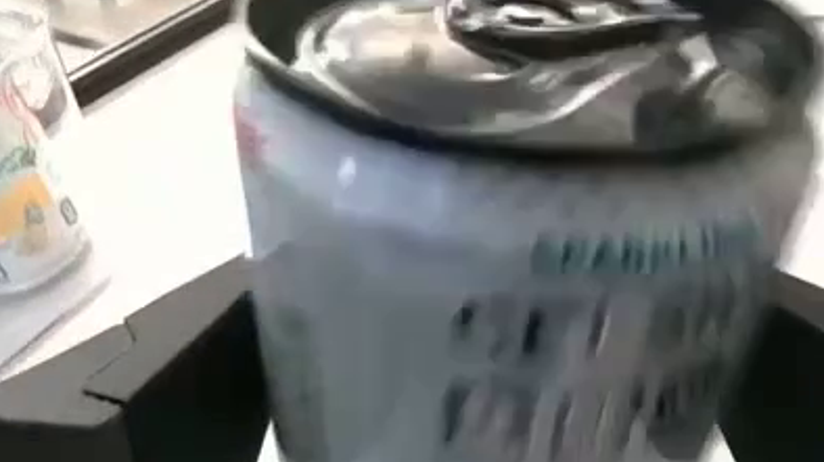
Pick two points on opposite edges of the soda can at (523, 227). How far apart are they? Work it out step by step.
Real size ≈ 5.3 cm
Endpoints: (249, 227), (789, 227)
Size in pixels = 789 - 249 = 540 px
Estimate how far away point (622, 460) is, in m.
0.070
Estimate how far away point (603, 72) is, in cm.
6.8
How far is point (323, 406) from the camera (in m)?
0.072
